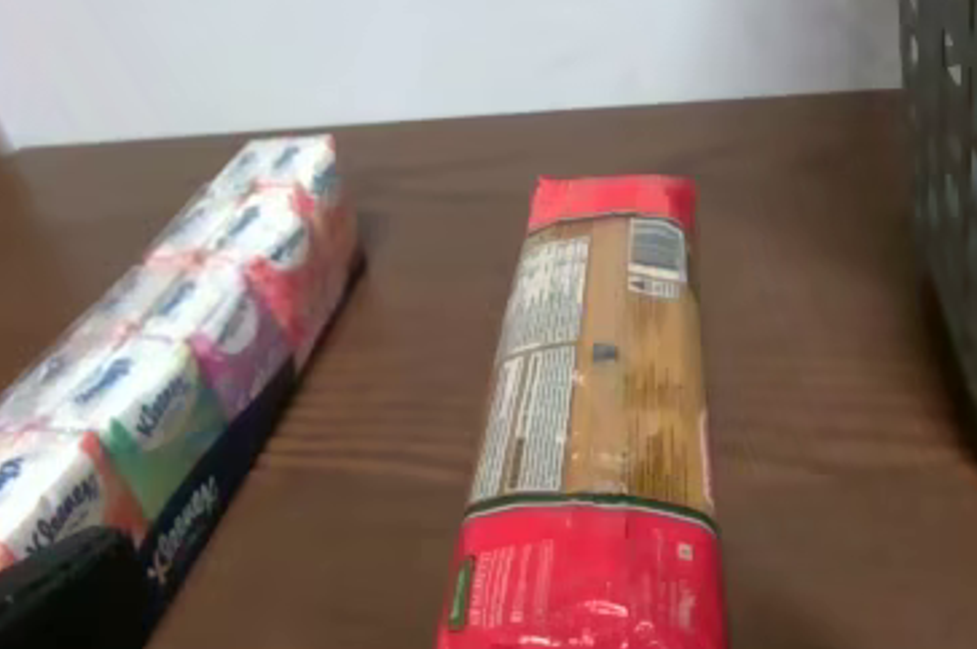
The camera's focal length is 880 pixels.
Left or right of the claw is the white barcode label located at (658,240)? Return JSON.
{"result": "right"}

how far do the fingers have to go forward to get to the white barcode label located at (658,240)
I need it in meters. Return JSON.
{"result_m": 0.312}

